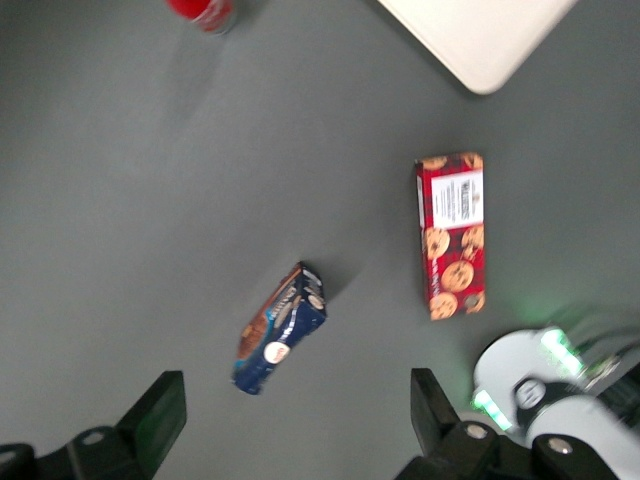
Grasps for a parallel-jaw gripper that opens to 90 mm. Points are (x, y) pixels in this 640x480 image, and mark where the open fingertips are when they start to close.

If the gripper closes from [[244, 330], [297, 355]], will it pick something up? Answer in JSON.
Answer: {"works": true}

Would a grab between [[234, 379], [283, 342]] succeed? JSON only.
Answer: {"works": false, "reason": "finger_hits_object"}

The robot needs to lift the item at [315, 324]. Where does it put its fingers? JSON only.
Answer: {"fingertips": [[252, 321], [299, 356]]}

